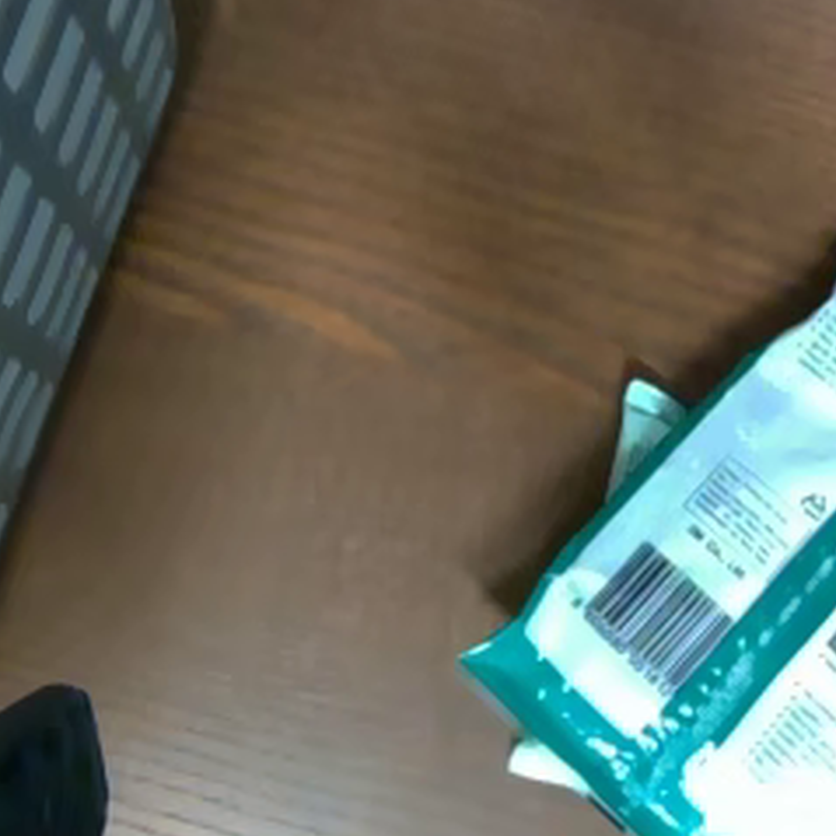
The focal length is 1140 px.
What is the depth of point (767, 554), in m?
0.351
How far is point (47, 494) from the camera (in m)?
0.373
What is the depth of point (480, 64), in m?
0.417
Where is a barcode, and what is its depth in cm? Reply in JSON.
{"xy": [652, 610], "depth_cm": 34.5}
